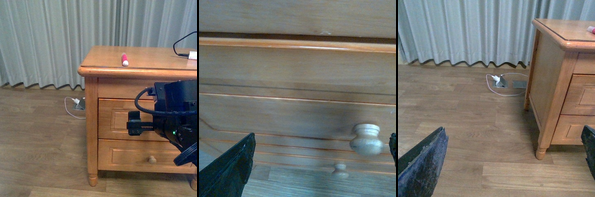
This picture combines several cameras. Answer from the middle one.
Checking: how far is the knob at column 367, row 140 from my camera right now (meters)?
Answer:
Roughly 0.109 meters.
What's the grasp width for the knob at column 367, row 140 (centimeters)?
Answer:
I'd estimate 1.7 centimeters.
